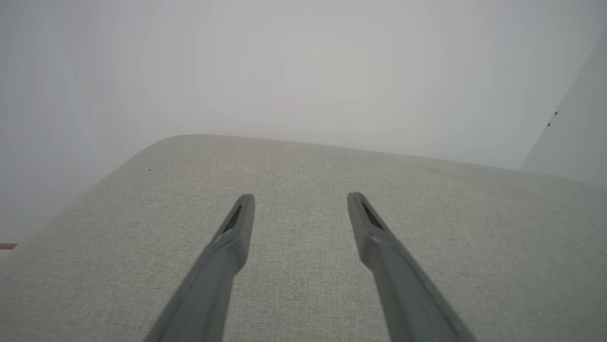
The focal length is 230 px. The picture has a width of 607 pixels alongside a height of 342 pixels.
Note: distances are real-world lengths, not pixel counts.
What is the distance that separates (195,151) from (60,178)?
0.61 metres

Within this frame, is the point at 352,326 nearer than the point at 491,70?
Yes

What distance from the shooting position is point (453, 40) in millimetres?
560

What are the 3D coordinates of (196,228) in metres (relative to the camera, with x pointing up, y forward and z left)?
(-0.077, 0.267, 0.121)

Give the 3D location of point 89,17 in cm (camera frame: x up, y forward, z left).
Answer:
(35.2, 54.3, 52.1)

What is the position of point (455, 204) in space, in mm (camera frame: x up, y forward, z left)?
(-63, 342, -227)

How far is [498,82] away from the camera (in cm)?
61.0

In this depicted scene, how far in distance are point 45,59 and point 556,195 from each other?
1214mm

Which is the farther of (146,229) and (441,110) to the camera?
(441,110)

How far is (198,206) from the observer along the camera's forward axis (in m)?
0.30

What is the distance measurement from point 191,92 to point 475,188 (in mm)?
686

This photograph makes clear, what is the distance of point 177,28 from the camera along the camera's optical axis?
553 mm

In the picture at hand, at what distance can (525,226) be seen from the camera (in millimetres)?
313

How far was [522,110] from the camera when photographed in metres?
0.65

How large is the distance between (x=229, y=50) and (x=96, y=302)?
0.56 metres

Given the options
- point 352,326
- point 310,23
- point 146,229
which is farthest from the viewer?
point 310,23

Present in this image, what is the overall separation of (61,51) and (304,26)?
2.131 ft

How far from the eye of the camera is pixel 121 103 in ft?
2.14

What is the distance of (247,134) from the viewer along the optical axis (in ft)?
2.25

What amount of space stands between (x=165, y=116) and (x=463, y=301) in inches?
29.81

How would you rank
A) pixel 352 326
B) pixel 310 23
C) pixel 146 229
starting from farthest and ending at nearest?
pixel 310 23 → pixel 146 229 → pixel 352 326

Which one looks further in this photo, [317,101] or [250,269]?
[317,101]

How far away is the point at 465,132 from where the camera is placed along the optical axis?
0.68 meters
